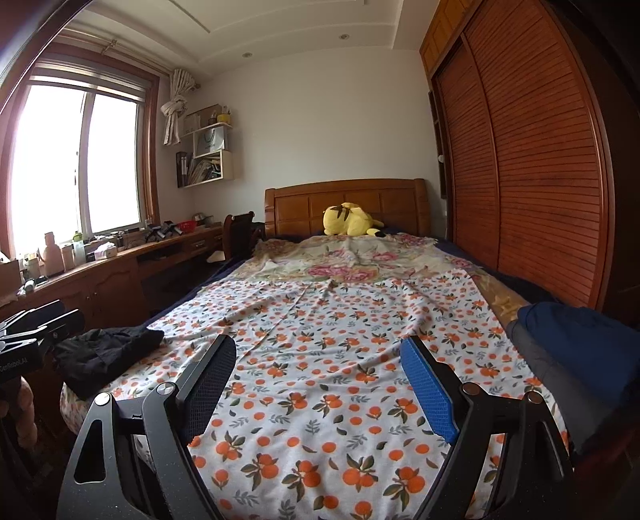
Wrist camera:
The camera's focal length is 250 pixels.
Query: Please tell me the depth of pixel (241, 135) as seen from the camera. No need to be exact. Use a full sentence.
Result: Pixel (241, 135) has a depth from the camera of 219 cm.
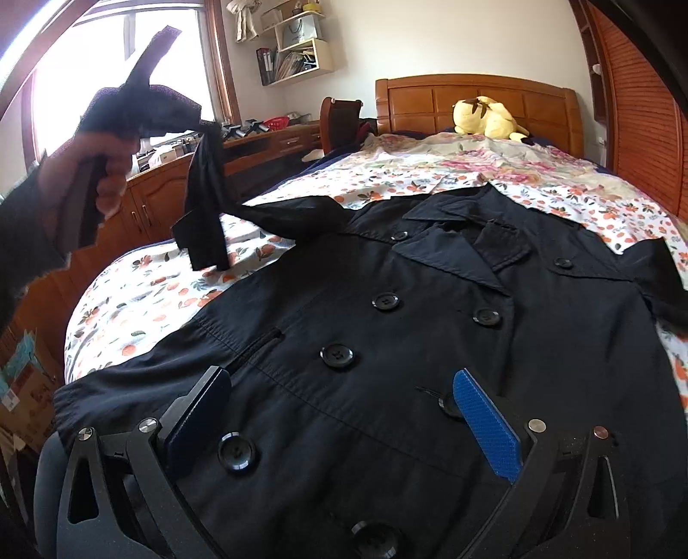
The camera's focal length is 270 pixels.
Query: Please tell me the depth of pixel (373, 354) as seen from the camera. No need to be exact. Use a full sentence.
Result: Pixel (373, 354) has a depth from the camera of 14 cm.
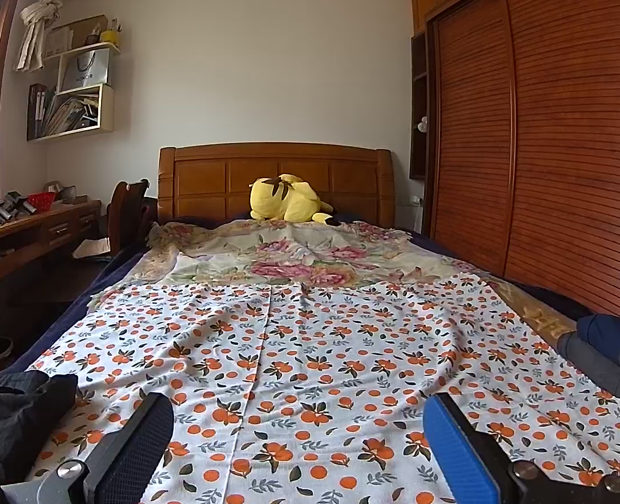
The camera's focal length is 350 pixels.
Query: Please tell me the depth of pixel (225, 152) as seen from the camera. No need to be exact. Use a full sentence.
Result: Pixel (225, 152) has a depth from the camera of 195 cm.
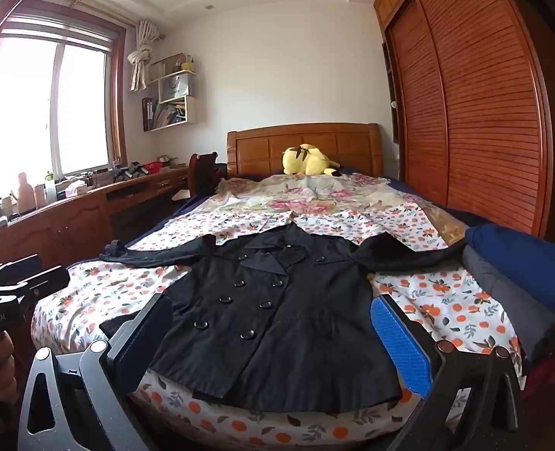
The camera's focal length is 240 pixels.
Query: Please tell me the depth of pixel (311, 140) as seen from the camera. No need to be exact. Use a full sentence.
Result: Pixel (311, 140) has a depth from the camera of 214 cm.
